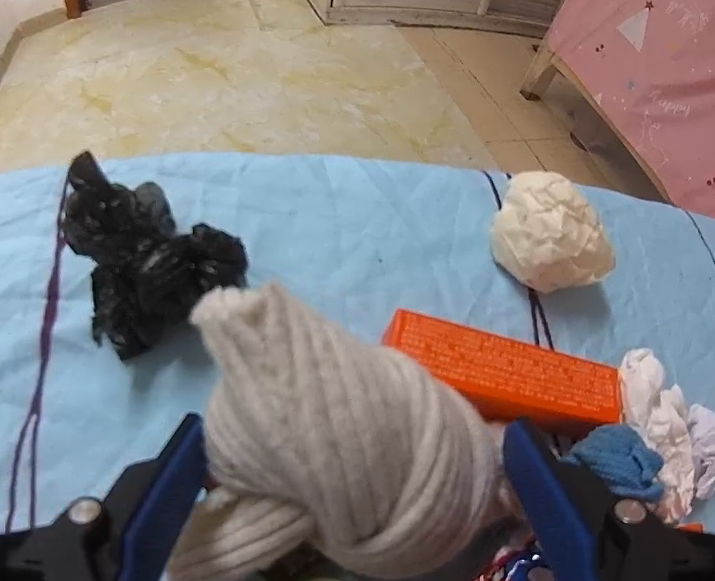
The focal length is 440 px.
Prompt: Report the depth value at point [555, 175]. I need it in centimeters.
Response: Roughly 17.3 cm.

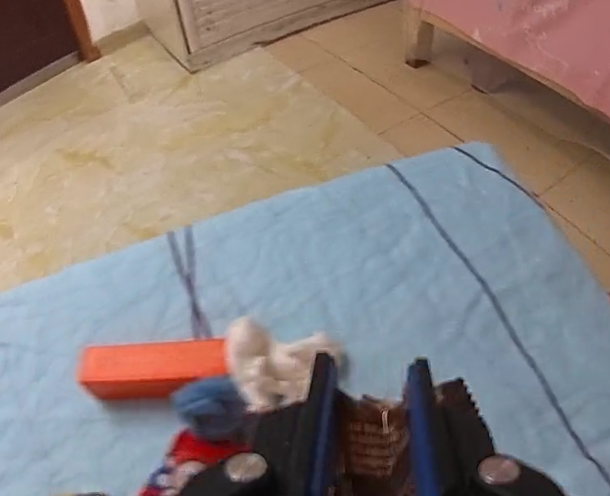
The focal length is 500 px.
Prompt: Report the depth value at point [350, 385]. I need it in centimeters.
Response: Roughly 26.7 cm.

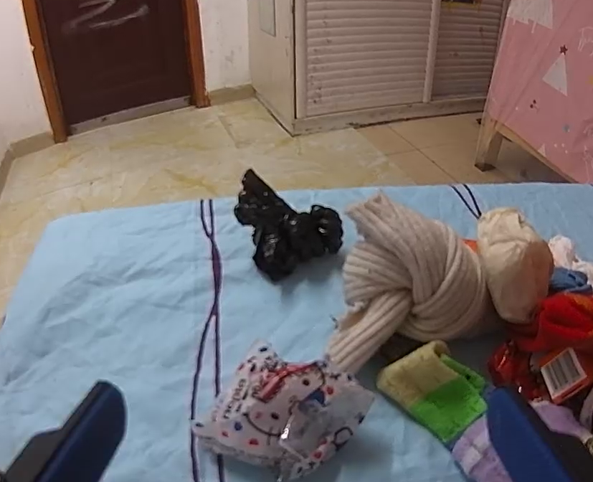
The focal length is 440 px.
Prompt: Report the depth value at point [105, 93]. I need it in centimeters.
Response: Roughly 220.1 cm.

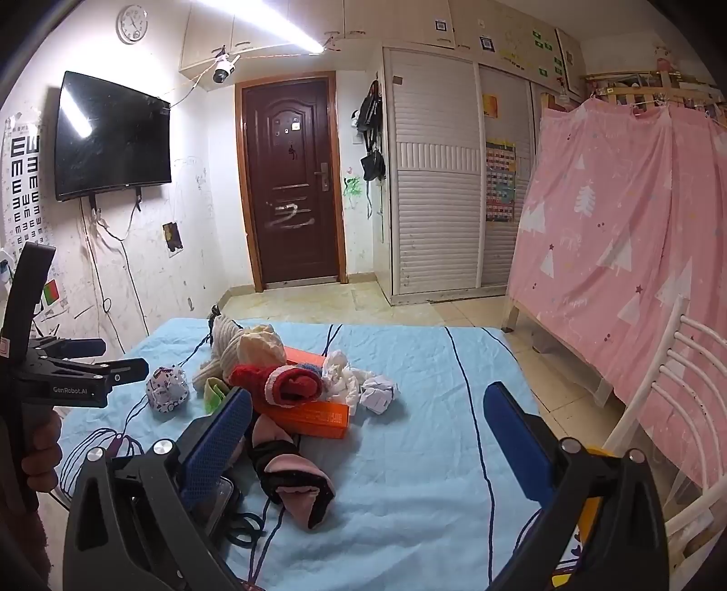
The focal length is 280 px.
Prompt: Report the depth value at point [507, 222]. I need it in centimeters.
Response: Roughly 207.8 cm.

